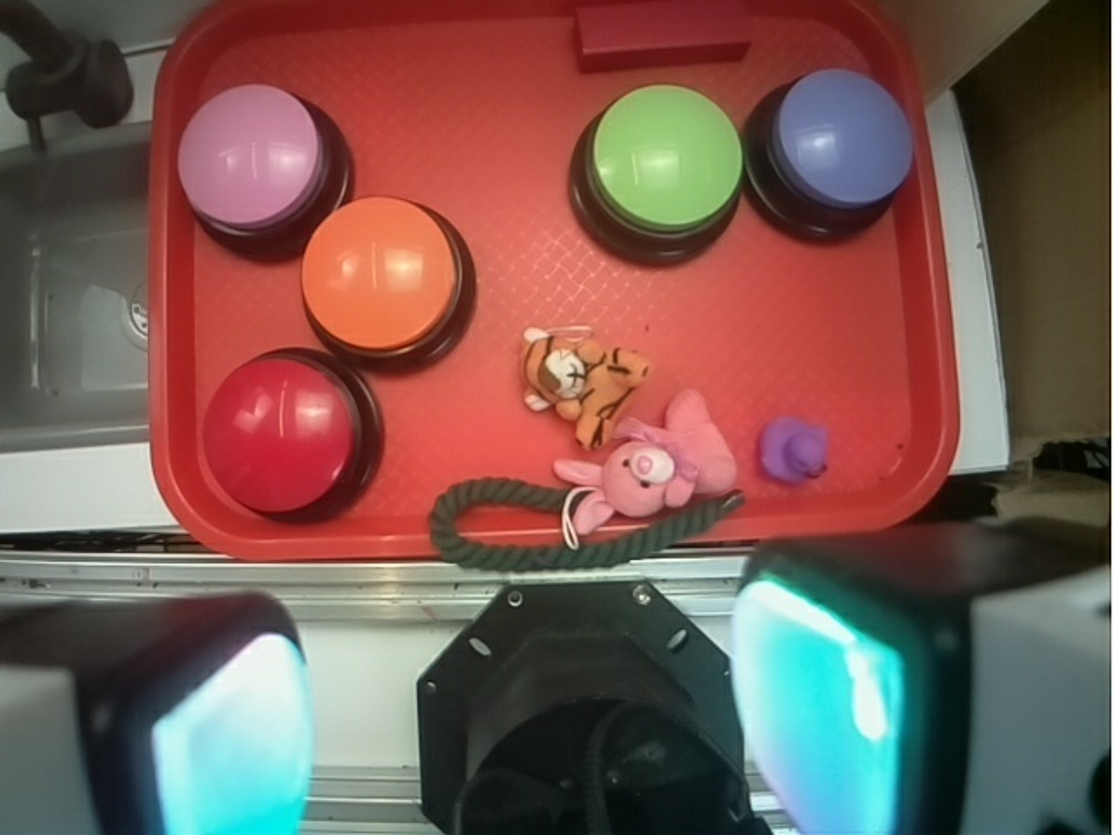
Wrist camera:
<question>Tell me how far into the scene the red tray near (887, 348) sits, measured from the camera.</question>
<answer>About 0.294 m.</answer>
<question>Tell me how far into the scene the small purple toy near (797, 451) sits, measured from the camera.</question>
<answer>About 0.274 m.</answer>
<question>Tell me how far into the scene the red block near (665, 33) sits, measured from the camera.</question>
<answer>About 0.283 m.</answer>
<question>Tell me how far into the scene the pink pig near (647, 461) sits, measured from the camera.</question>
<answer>About 0.261 m.</answer>
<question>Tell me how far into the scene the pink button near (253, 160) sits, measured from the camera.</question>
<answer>About 0.260 m.</answer>
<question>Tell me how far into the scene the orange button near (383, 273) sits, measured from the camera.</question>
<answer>About 0.257 m.</answer>
